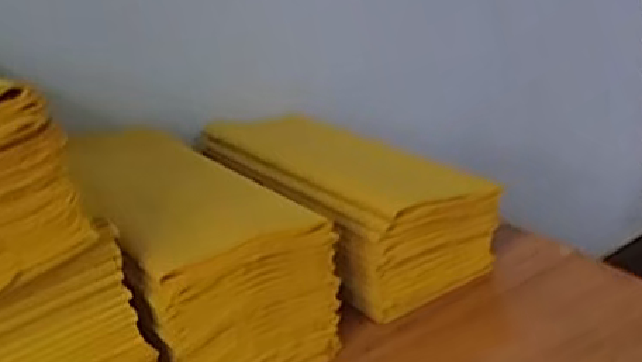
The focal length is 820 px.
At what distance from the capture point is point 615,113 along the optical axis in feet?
4.269

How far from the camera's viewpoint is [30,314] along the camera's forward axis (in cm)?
48.6

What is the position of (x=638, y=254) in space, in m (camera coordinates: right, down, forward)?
(0.567, 0.131, 1.430)

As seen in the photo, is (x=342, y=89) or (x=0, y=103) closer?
(x=0, y=103)

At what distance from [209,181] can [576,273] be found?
1.023ft

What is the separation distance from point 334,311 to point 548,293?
18.3cm

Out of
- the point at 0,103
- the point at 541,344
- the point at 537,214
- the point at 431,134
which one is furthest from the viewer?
the point at 537,214

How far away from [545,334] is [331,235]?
182 millimetres

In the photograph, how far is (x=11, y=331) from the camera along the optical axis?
483 millimetres

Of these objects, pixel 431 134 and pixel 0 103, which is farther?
pixel 431 134

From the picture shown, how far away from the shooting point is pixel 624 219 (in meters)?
1.382

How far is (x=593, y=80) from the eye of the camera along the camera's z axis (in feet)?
4.055

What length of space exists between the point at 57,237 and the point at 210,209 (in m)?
0.174

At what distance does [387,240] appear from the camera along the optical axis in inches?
24.51

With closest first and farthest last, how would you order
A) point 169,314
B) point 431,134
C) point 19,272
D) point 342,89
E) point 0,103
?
point 0,103 → point 19,272 → point 169,314 → point 342,89 → point 431,134

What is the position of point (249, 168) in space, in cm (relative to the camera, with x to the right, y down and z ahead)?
(-6.5, -1.2, 75.3)

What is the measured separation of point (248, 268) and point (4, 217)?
0.165 m

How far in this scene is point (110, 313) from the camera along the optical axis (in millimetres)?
514

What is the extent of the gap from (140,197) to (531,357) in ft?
1.018

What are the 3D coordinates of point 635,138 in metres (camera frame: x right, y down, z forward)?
(0.527, -0.071, 1.345)

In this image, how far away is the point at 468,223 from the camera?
0.663m

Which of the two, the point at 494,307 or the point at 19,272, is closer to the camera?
the point at 19,272

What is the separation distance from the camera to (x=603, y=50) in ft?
3.995
